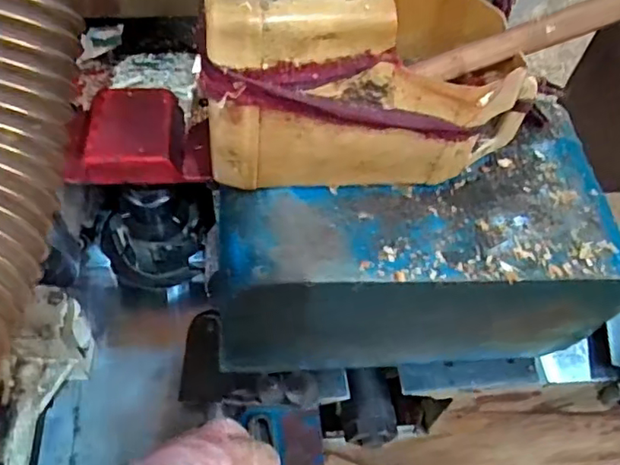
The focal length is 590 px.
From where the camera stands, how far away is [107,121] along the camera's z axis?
19.97 inches

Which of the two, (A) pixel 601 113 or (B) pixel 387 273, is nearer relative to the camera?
(B) pixel 387 273

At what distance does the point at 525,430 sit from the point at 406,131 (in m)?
0.51

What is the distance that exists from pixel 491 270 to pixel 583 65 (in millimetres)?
662

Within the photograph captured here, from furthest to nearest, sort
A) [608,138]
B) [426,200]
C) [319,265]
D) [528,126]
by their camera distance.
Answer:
[608,138]
[528,126]
[426,200]
[319,265]

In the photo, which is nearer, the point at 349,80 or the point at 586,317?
the point at 349,80

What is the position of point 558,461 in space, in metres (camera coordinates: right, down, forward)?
(0.356, 0.328, 0.877)

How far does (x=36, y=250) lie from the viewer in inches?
13.80

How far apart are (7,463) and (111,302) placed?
0.28 meters

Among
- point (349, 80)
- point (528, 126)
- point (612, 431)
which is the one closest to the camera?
point (349, 80)

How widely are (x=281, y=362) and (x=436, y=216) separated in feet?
0.56

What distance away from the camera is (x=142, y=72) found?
1.889 feet

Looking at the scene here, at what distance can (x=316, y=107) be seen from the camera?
1.149ft

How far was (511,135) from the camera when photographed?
0.47m

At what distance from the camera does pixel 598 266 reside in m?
0.43

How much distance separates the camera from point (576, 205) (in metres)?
0.46

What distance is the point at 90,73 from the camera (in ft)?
1.86

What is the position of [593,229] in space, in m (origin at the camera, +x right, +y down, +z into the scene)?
(0.209, -0.003, 0.447)

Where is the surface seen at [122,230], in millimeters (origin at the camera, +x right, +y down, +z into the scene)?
(-192, -2, 595)

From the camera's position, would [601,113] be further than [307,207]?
Yes

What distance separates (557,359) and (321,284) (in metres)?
0.33

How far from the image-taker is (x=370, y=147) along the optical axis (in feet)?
1.28

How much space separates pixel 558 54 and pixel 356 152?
2.23 metres
